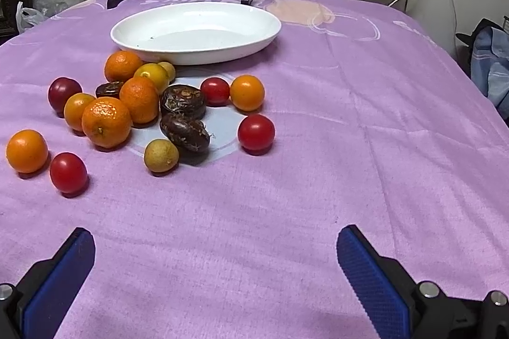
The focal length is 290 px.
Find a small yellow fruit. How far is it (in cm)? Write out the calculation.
Position in the image: (162, 154)
Edges: (143, 156), (178, 156)
Size in the image = 178 − 143 = 35 px
Real size ≈ 2.6 cm
Distance from the camera = focal length × real size ÷ size in the image = 290 × 2.6 ÷ 35 = 21.5 cm
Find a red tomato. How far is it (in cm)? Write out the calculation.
Position in the image: (256, 131)
Edges: (237, 132), (274, 132)
Size in the image = 274 − 237 = 37 px
Real size ≈ 3.0 cm
Distance from the camera = focal length × real size ÷ size in the image = 290 × 3.0 ÷ 37 = 23.5 cm
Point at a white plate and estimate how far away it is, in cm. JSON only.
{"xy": [191, 33], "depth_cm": 45.1}
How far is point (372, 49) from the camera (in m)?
0.415
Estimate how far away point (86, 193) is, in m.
0.202
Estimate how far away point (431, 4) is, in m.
0.937
